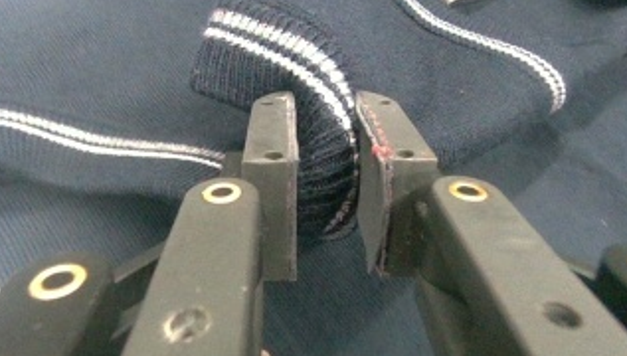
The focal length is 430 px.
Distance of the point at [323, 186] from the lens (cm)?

around 11.4 cm

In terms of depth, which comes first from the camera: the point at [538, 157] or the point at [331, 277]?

the point at [331, 277]

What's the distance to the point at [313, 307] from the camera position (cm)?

around 13.8 cm

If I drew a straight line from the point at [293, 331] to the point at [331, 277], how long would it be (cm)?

around 2.1 cm

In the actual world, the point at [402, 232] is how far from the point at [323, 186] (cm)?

around 3.0 cm

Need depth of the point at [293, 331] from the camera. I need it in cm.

around 13.5 cm

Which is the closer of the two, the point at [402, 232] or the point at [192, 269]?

the point at [192, 269]

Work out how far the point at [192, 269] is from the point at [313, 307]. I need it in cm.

around 8.5 cm

